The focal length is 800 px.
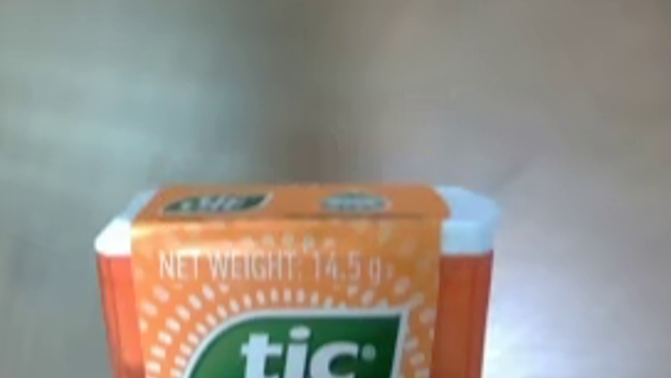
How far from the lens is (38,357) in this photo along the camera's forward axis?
0.600ft

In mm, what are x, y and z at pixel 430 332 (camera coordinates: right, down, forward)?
(8, 13, 71)

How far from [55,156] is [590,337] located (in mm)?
132

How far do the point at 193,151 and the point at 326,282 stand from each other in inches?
4.60

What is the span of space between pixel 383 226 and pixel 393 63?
0.386ft

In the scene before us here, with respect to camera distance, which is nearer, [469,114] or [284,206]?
[284,206]

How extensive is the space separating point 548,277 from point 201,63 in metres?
0.095

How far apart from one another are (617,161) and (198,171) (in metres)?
0.096

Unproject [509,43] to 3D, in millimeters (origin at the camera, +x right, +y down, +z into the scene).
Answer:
(39, -33, 184)

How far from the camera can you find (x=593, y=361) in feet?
0.633

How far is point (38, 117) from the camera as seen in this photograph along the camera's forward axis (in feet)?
0.582

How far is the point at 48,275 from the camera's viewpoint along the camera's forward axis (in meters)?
0.181

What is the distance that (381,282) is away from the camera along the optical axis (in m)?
0.070

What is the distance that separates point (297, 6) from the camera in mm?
179

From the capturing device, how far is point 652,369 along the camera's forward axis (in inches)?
7.64

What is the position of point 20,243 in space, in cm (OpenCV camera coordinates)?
(-7.3, 1.3, 18.0)

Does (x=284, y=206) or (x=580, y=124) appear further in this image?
(x=580, y=124)

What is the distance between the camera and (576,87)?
18.6cm

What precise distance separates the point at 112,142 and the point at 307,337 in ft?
0.400

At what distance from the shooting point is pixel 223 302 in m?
0.069
